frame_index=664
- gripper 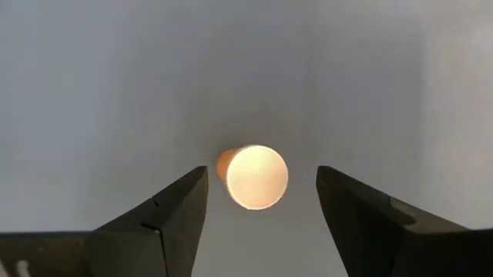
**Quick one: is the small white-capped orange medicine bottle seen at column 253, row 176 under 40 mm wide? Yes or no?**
yes

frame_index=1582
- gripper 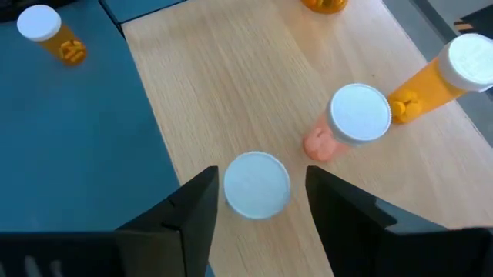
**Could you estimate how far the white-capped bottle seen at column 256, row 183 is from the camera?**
Close to 98 mm.

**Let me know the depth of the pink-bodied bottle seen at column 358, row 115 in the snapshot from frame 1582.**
It's about 105 mm away.

